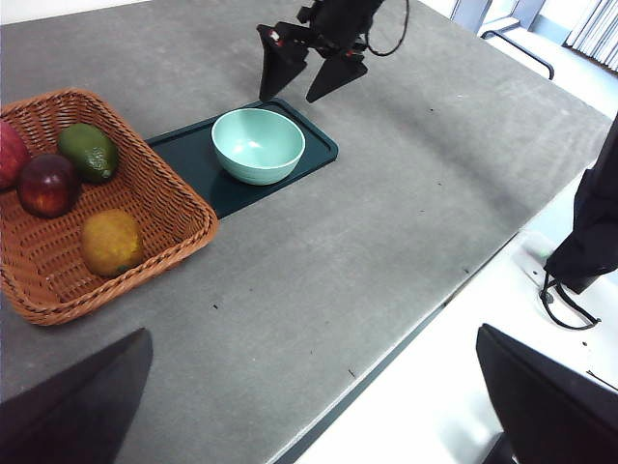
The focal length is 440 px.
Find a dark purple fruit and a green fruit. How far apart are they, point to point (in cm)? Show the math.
Dark purple fruit: at (48, 184), depth ~ 45.0 cm
Green fruit: at (90, 153), depth ~ 49.0 cm
Offset across the image ~ 4.5 cm
Depth offset = 49.0 - 45.0 = 4.0 cm
Total distance = sqrt(offset across the image**2 + depth offset**2) = sqrt(4.5**2 + 4.0**2) = 6.0 cm
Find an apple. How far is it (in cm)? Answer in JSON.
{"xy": [11, 153], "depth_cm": 46.2}
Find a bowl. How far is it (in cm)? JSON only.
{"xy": [258, 145], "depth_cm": 63.0}
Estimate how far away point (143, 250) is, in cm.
45.2
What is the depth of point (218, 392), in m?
0.410
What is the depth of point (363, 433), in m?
0.418
